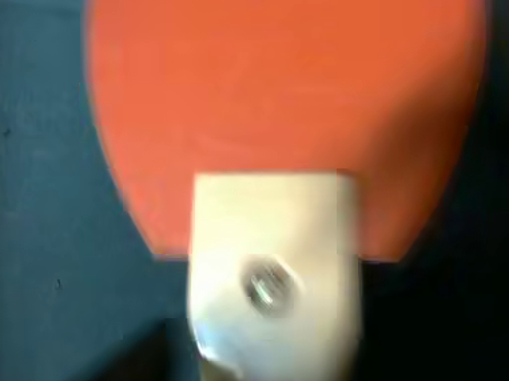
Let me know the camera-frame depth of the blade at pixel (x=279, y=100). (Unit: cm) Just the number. 8.4
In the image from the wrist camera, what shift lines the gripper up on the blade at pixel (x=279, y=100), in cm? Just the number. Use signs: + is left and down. 0.2, -5.3
